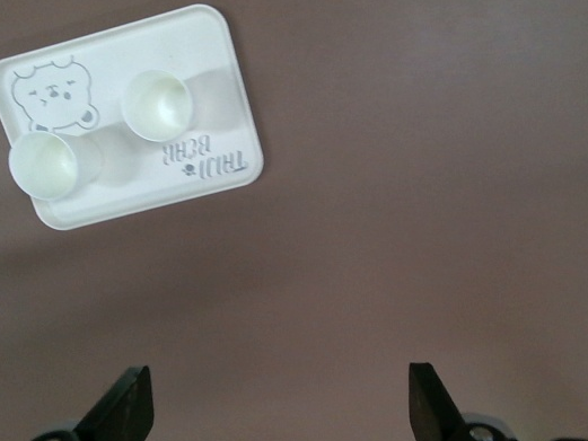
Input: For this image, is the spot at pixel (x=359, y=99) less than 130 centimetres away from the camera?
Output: Yes
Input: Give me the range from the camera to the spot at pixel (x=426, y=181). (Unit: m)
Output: Approx. 0.55 metres
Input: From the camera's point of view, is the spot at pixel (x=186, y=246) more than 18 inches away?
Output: Yes
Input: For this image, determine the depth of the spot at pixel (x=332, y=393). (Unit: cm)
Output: Approx. 63 centimetres
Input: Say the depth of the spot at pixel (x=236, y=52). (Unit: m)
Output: Approx. 0.53 metres
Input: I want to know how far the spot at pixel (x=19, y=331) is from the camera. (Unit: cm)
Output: Approx. 64 centimetres
